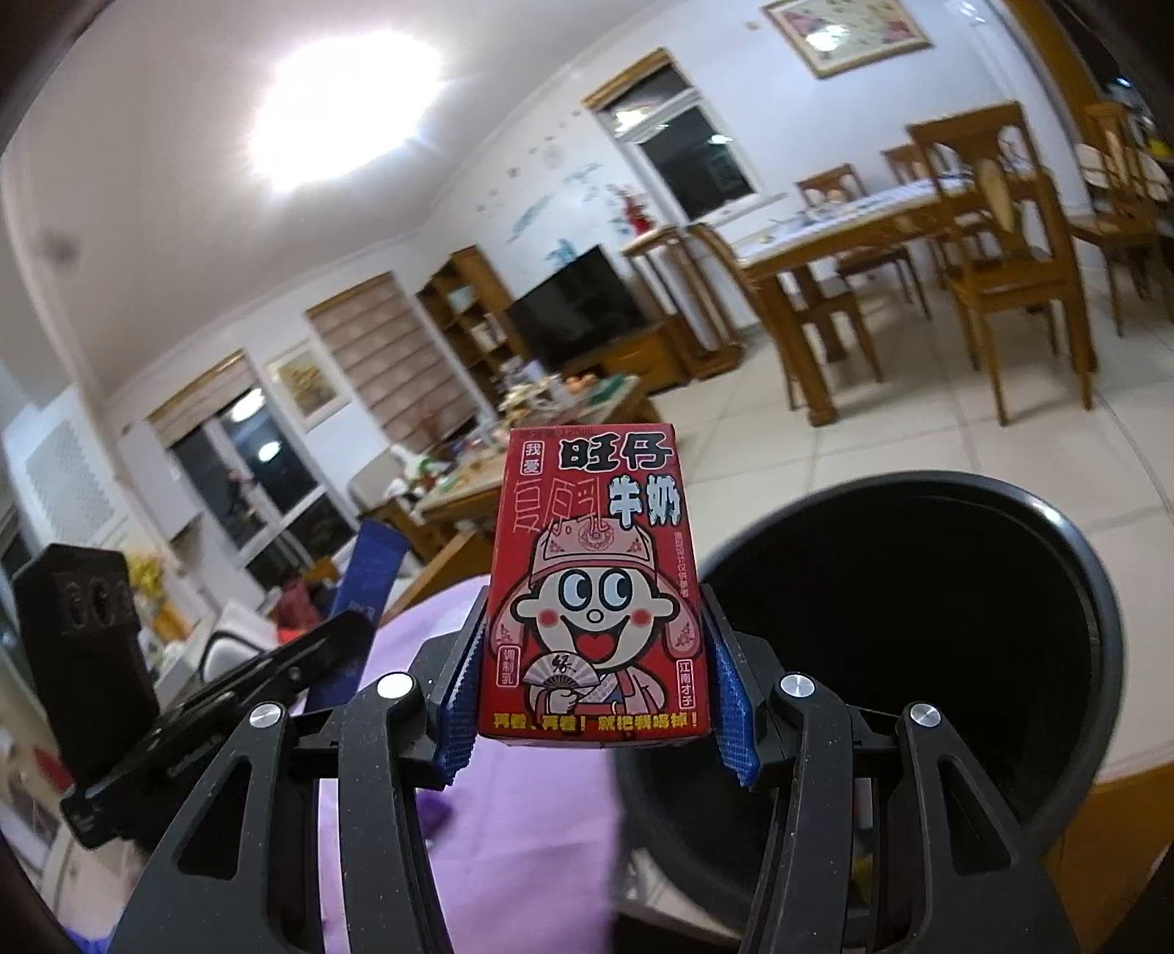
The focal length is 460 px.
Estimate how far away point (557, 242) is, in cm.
376.2
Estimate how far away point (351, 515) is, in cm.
375.6
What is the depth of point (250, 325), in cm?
315.0
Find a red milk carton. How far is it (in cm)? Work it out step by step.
Pixel: (595, 588)
Opposite edges: (489, 588), (698, 583)
Apparent size = √((698 − 489)² + (588 − 583)²) = 209 px
Physical size ≈ 4.9 cm
Depth = focal length × physical size / apparent size = 460 × 4.9 / 209 = 10.8 cm
